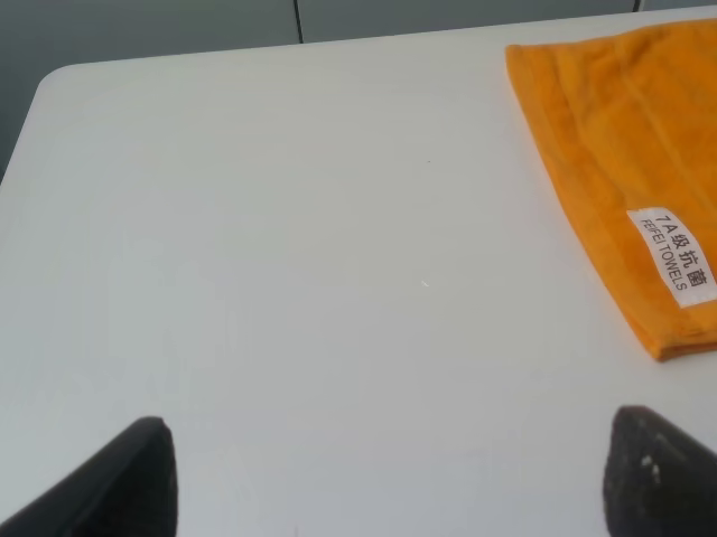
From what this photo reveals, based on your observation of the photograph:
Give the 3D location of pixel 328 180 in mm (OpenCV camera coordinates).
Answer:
(-22, -66, 532)

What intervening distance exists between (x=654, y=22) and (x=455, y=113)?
233 mm

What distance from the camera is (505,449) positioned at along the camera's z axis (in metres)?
0.383

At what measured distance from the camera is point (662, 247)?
458mm

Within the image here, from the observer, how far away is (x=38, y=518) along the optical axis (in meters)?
0.079

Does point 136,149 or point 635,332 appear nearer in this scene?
point 635,332

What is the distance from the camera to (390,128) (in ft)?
1.873

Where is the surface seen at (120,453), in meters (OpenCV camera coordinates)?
(-0.033, 0.026, 0.095)

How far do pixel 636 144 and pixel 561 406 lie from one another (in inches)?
9.41

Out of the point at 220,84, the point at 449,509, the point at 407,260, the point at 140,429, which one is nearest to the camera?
the point at 140,429

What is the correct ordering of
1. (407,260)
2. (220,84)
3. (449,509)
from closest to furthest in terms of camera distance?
(449,509), (407,260), (220,84)

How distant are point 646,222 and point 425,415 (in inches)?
8.31

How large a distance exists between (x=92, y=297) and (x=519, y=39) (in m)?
0.441

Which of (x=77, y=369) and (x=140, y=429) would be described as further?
(x=77, y=369)

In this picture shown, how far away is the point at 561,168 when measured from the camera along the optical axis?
1.706ft

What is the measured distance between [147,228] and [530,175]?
0.960 ft

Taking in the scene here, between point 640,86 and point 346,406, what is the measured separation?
14.83 inches

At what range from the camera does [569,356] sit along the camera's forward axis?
42.0 centimetres

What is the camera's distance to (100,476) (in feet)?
0.291

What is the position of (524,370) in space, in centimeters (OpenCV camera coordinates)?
(10.2, 6.4, 41.5)

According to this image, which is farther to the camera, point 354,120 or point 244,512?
point 354,120

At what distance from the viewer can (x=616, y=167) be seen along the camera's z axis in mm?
515

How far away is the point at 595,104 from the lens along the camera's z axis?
1.849 feet
